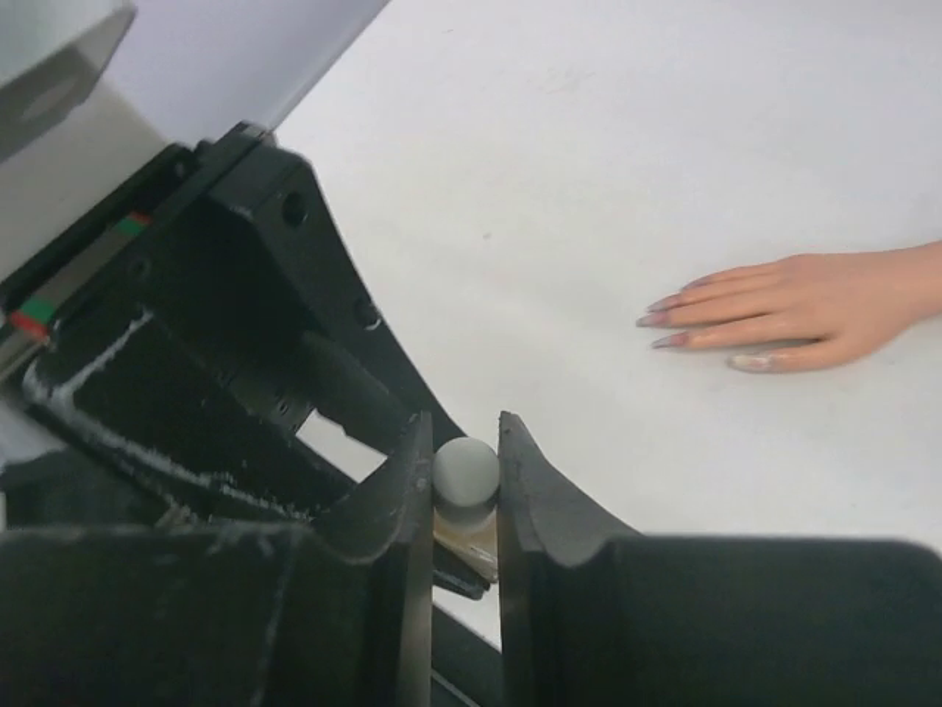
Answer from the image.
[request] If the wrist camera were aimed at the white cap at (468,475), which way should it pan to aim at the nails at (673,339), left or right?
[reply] right
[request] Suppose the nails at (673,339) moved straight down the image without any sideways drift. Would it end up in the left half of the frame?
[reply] no
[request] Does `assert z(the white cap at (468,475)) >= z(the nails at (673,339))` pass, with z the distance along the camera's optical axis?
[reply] no
